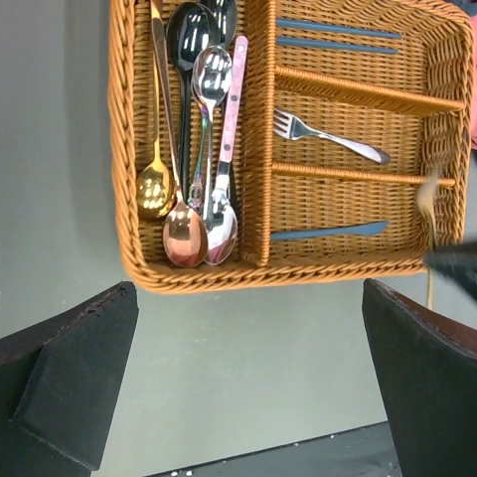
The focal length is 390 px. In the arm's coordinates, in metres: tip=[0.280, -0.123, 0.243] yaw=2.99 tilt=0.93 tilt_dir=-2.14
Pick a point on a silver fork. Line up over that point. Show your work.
Silver fork: pixel (290, 126)
Going straight down, the gripper lands at: (146, 254)
Offset right in the image ≈ 0.160 m
Offset up in the image ≈ 0.122 m
Image right, in the arm's axes = (cos(yaw), sin(yaw)) = (cos(2.99), sin(2.99)) = (-0.989, 0.151)
Image up, in the arm's axes = (-sin(yaw), cos(yaw)) = (-0.151, -0.989)
Move = offset right × image right + offset up × image up = 0.160 × (-0.989, 0.151) + 0.122 × (-0.151, -0.989) = (-0.177, -0.096) m
New position = tip + move = (0.280, -0.123) + (-0.177, -0.096) = (0.103, -0.219) m
Length of the move = √((-0.177)² + (-0.096)²) = 0.201 m
Lined up already (within 0.02 m)? 0.201 ≥ 0.02, so no
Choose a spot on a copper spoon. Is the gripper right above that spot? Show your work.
Copper spoon: pixel (184, 228)
Going straight down, the gripper lands at: (146, 254)
Offset right in the image ≈ 0.040 m
Offset up in the image ≈ 0.019 m
Image right, in the arm's axes = (cos(yaw), sin(yaw)) = (cos(2.99), sin(2.99)) = (-0.989, 0.151)
Image up, in the arm's axes = (-sin(yaw), cos(yaw)) = (-0.151, -0.989)
Move = offset right × image right + offset up × image up = 0.040 × (-0.989, 0.151) + 0.019 × (-0.151, -0.989) = (-0.042, -0.013) m
New position = tip + move = (0.280, -0.123) + (-0.042, -0.013) = (0.238, -0.136) m
Length of the move = √((-0.042)² + (-0.013)²) = 0.044 m
Lined up (within 0.02 m)? 0.044 ≥ 0.02, so no
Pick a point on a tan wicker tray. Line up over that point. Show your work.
Tan wicker tray: pixel (402, 103)
Going straight down, the gripper lands at: (146, 254)
Offset right in the image ≈ 0.287 m
Offset up in the image ≈ 0.153 m
Image right, in the arm's axes = (cos(yaw), sin(yaw)) = (cos(2.99), sin(2.99)) = (-0.989, 0.151)
Image up, in the arm's axes = (-sin(yaw), cos(yaw)) = (-0.151, -0.989)
Move = offset right × image right + offset up × image up = 0.287 × (-0.989, 0.151) + 0.153 × (-0.151, -0.989) = (-0.307, -0.108) m
New position = tip + move = (0.280, -0.123) + (-0.307, -0.108) = (-0.027, -0.231) m
Length of the move = √((-0.307)² + (-0.108)²) = 0.325 m
Lined up already (within 0.02 m)? 0.325 ≥ 0.02, so no
